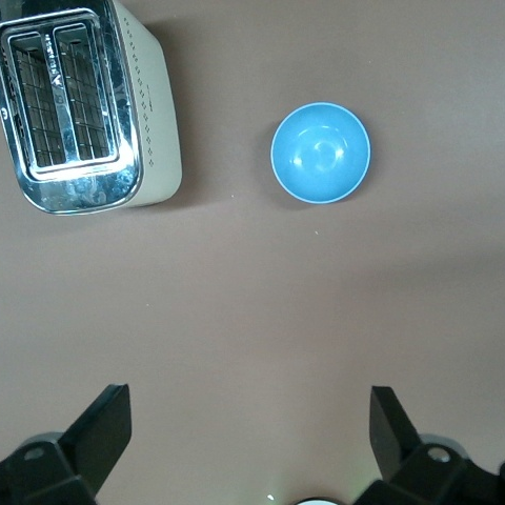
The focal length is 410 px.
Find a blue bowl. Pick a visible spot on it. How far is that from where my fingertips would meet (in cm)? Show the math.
Where the fingertips would meet: pixel (250, 411), depth ≈ 16.4 cm
Blue bowl: pixel (320, 152), depth ≈ 58.9 cm
Forward = object depth − fingertip depth = 58.9 − 16.4 = 42.5 cm
Right of the fingertips ≈ 7.5 cm
Down from the fingertips ≈ -21.4 cm
Distance = √(forward² + right² + down²) = √(42.5² + 7.5² + (-21.4)²) = 48.2 cm
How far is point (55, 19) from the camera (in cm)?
43.6
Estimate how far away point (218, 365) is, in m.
0.676
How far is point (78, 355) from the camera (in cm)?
69.1
